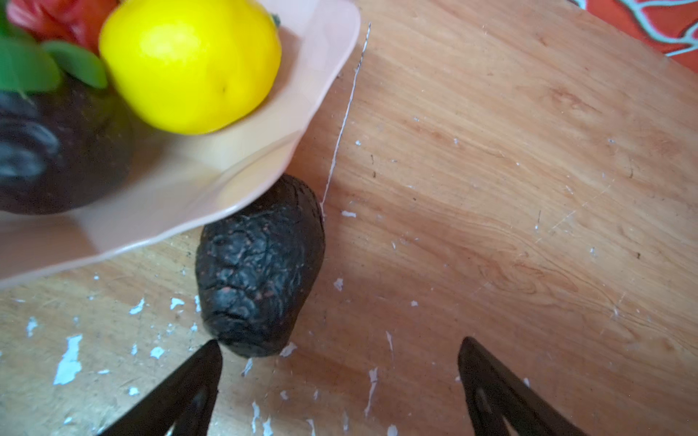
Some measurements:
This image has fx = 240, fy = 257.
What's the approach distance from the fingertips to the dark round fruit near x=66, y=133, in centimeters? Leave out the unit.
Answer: 2.8
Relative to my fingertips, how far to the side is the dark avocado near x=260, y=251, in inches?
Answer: 1.3 to the left
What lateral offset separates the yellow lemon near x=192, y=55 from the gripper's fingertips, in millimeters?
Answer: 65 to the left
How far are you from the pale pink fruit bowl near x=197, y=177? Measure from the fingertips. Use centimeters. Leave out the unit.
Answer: 10.8
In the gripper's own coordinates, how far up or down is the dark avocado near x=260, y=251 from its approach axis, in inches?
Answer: 1.2 up
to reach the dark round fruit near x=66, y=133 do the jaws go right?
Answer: no
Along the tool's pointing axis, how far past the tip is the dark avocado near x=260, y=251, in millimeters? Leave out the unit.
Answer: 19
